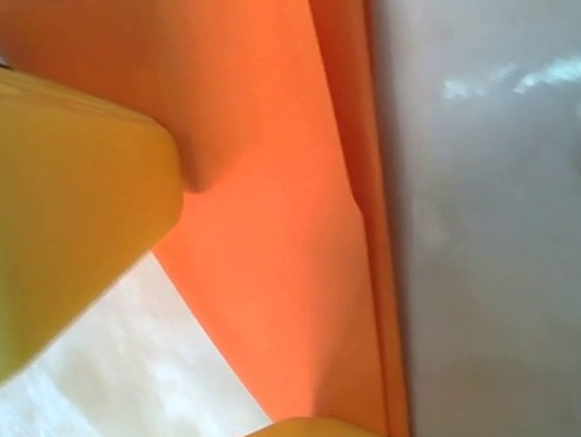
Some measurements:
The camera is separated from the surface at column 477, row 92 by 6.2 centimetres.
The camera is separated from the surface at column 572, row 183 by 5.8 centimetres.
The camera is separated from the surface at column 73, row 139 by 7.3 centimetres.
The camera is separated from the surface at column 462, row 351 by 7.2 centimetres.
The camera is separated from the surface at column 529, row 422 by 6.8 centimetres.
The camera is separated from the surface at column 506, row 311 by 6.7 centimetres.
